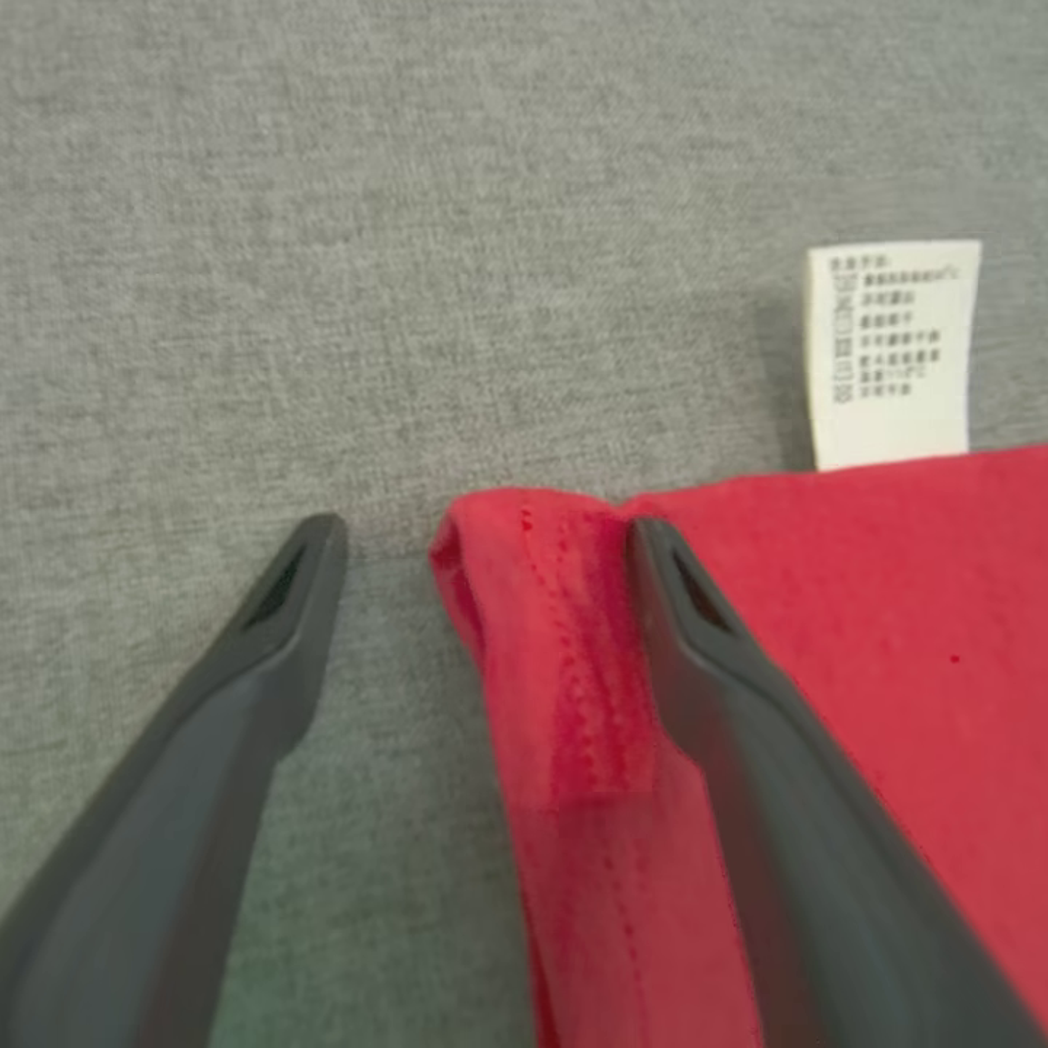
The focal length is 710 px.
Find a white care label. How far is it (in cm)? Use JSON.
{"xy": [892, 357], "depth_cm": 10.7}
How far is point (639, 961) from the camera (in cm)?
8.9
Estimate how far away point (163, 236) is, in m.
0.101
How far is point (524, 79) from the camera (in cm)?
12.0
